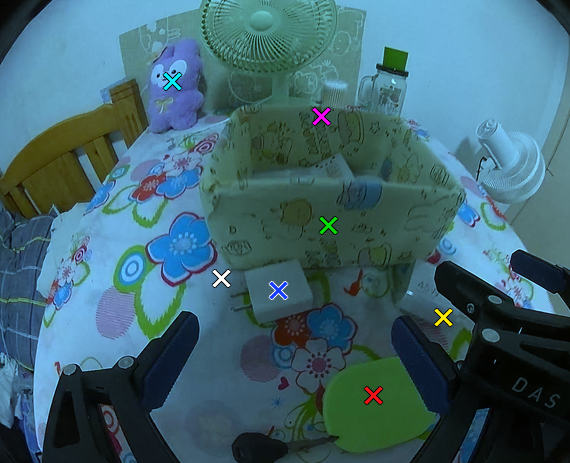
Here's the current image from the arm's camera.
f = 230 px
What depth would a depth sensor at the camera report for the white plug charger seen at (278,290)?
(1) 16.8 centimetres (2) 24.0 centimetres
1

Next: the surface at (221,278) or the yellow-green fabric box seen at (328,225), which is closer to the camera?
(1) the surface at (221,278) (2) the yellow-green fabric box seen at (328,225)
2

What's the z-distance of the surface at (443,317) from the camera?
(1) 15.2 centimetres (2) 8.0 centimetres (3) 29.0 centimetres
1

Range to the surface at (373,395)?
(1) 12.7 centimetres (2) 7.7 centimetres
1

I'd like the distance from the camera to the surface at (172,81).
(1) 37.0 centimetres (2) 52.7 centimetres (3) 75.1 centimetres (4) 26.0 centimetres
1

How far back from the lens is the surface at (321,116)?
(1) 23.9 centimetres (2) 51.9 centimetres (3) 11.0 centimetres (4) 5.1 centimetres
1

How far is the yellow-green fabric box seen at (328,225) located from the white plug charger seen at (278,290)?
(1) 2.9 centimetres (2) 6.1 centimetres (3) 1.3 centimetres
2

